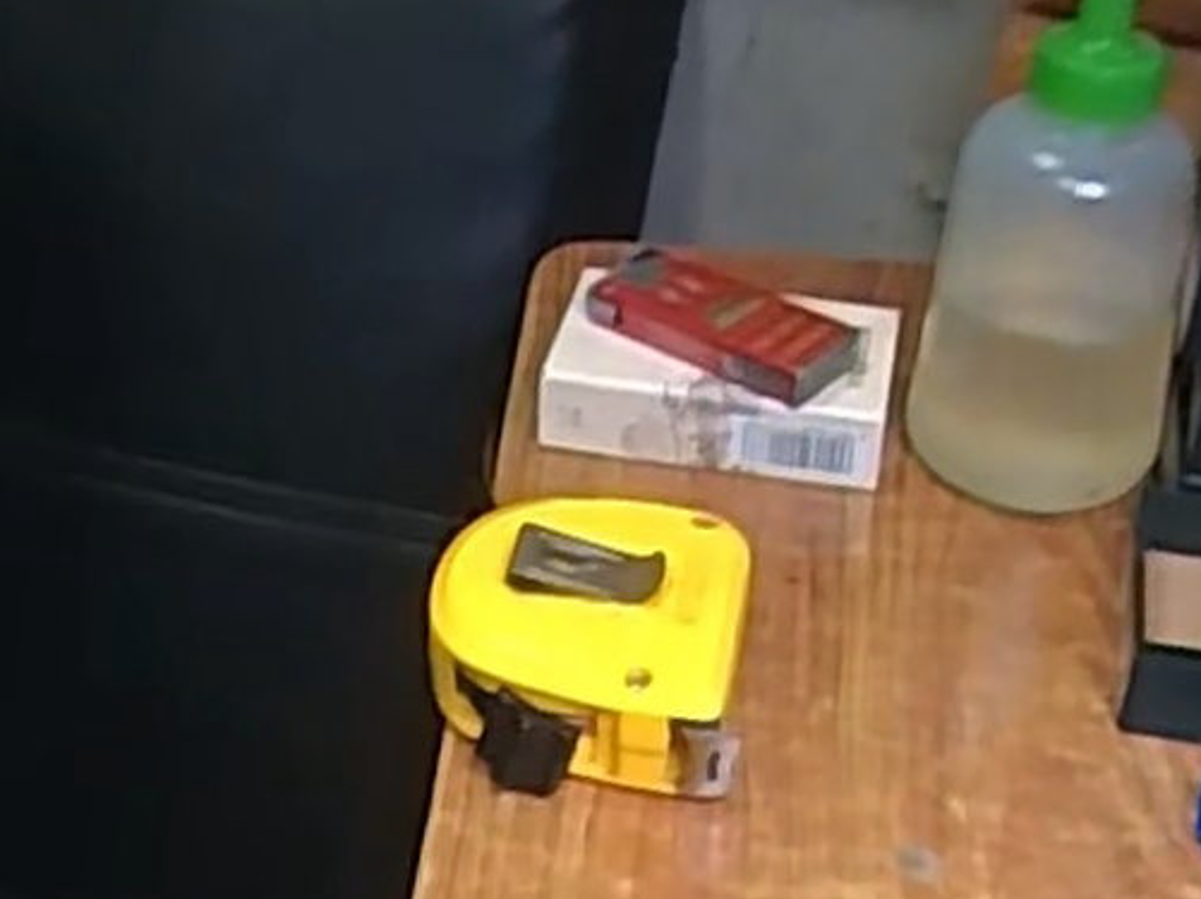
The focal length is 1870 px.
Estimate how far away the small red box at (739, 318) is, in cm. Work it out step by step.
Edges: (606, 272), (845, 375)
Physical size: about 6.8 cm
Size in pixels = sqrt((845 - 606)^2 + (375 - 272)^2) = 260 px
Distance = focal length * physical size / size in pixels = 1870 * 6.8 / 260 = 48.9 cm
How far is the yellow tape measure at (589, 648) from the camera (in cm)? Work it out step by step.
Edges: (426, 644), (742, 644)
Physical size: about 6.8 cm
Size in pixels = 742 - 426 = 316 px
Distance = focal length * physical size / size in pixels = 1870 * 6.8 / 316 = 40.2 cm
